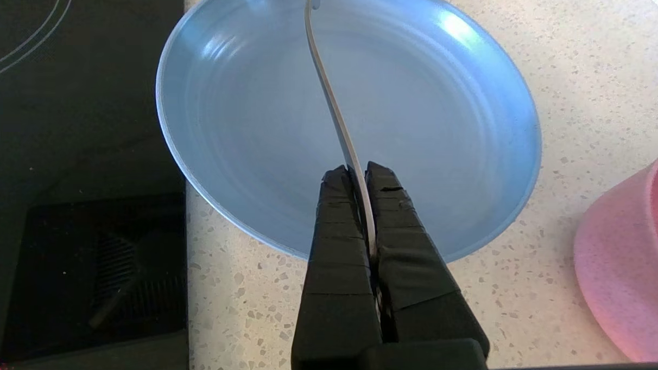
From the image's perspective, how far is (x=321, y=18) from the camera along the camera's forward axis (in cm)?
23.1

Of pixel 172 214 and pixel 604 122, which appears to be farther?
pixel 604 122

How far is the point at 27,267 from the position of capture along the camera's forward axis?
5.54 inches

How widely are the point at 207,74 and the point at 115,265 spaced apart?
0.341ft

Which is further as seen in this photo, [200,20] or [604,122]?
[604,122]

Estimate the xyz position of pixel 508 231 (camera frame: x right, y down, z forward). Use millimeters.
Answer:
(99, 26, 193)

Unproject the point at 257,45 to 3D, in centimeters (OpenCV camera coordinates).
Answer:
(-4.2, -8.2, 21.0)

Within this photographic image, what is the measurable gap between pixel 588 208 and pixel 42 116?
0.946 feet

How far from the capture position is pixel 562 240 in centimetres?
19.5

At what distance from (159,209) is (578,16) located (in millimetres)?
365

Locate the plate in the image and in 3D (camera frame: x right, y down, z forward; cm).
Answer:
[420, 128], at (5.4, -3.3, 20.8)

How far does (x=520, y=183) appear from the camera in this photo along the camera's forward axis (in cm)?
17.5

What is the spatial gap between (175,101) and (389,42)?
14.2cm

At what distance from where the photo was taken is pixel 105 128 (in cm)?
17.6

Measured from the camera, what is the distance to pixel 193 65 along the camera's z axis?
0.183m

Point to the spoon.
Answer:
[333,107]

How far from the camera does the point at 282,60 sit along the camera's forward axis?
21.3 centimetres

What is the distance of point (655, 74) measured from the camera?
0.935 feet

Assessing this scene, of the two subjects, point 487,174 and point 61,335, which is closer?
point 61,335
